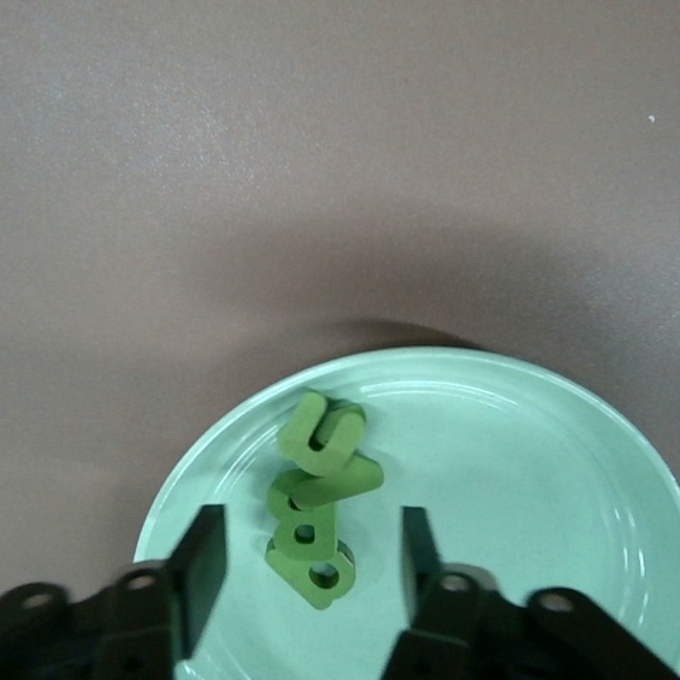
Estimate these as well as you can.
In this picture, how far from the camera is the green plate at [541, 488]? Use a full sentence. -> The green plate at [541, 488] has a depth from the camera of 8.0 in.
How far is the green plate at [541, 488] from the tool's pointing line, up or down, in the wrist camera image? Use a full sentence. -> Seen from the wrist camera, the green plate at [541, 488] sits off the gripper axis vertically, at 0.2 in up.
what's the side-to-side gap from the fingers to the green plate at [541, 488]
Use a full sentence. -> The arm's lateral step to align the jaws with the green plate at [541, 488] is 3.3 in to the right.
